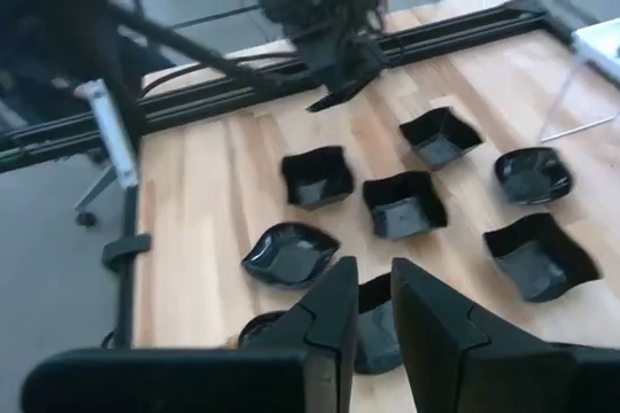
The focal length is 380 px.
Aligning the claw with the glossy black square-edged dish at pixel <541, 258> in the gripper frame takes 20.8 cm right and 13.7 cm down.
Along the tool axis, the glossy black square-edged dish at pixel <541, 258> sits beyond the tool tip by 26.1 cm.
